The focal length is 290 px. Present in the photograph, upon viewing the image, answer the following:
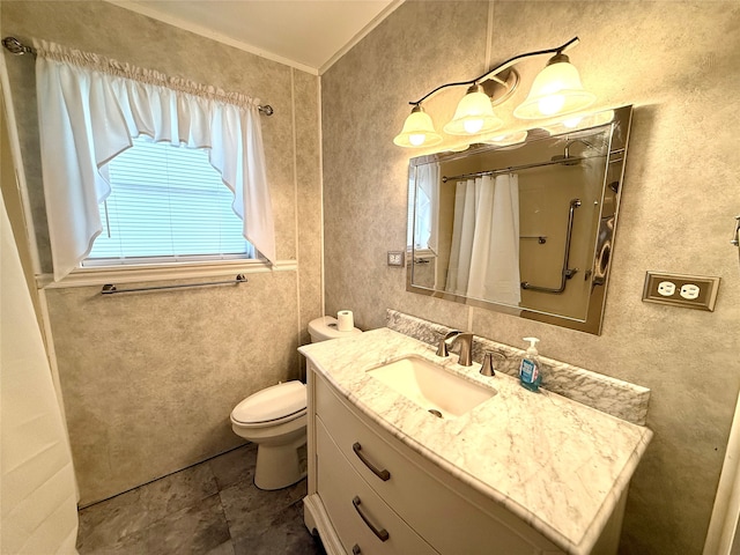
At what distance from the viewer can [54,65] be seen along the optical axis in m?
1.20

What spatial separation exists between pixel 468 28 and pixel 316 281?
5.23 feet

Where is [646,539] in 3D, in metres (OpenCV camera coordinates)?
(0.79, 0.75, 0.82)

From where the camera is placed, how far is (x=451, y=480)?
64 centimetres

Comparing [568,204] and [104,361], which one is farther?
[104,361]

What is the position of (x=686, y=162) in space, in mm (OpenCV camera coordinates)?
(772, -281, 699)

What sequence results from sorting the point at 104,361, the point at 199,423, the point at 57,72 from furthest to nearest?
the point at 199,423, the point at 104,361, the point at 57,72

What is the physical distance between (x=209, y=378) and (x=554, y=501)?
5.93ft

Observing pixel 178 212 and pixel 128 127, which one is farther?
pixel 178 212

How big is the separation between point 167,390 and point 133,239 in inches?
33.6

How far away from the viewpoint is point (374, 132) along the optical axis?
5.06 feet

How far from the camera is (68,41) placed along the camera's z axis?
4.12ft

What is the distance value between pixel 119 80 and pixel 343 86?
43.4 inches

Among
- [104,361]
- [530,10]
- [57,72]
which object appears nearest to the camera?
[530,10]

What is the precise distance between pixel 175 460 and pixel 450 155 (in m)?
2.24

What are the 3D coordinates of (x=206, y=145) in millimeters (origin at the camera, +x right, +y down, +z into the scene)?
(-888, -719, 1555)

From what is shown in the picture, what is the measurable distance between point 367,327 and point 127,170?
1513 millimetres

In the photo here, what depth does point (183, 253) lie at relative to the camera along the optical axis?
64.7 inches

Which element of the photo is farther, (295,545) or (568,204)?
(295,545)

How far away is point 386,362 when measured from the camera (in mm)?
1141

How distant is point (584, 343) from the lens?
89 centimetres

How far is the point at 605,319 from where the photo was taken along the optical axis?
2.77 ft

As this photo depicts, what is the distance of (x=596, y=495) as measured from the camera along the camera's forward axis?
21.7 inches
